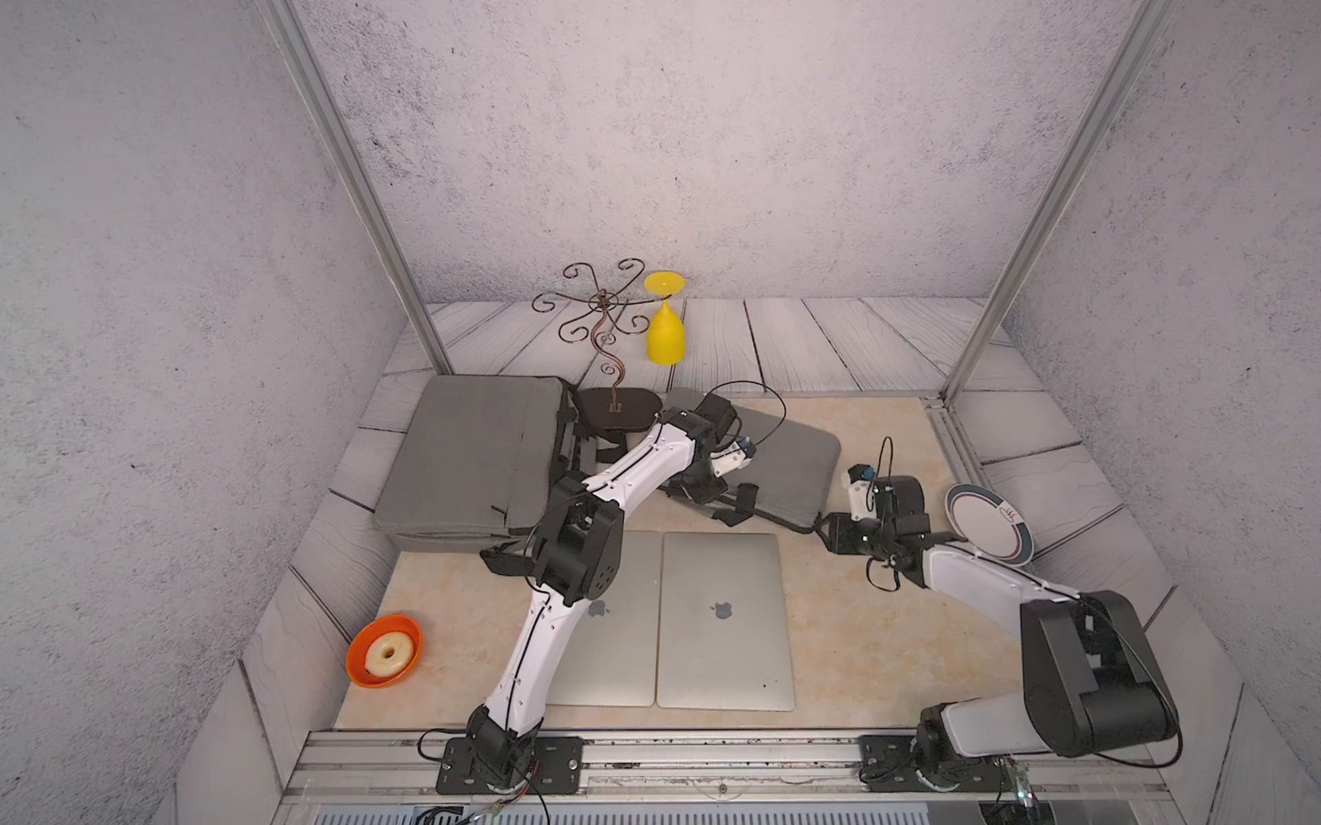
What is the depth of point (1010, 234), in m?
0.969
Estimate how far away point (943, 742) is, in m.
0.652
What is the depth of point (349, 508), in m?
0.863
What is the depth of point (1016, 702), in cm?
51.7
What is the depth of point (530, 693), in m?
0.637
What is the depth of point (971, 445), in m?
1.197
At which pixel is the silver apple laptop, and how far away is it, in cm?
(608, 655), 113.1 cm
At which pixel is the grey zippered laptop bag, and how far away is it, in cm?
(479, 460), 101.4 cm
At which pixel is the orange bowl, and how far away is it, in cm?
(356, 649), 81.7 cm
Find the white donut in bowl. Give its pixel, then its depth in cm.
(387, 656), 81.7 cm
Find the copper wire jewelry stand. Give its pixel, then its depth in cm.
(614, 408), 118.8 cm
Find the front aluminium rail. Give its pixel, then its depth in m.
(797, 764), 0.758 m
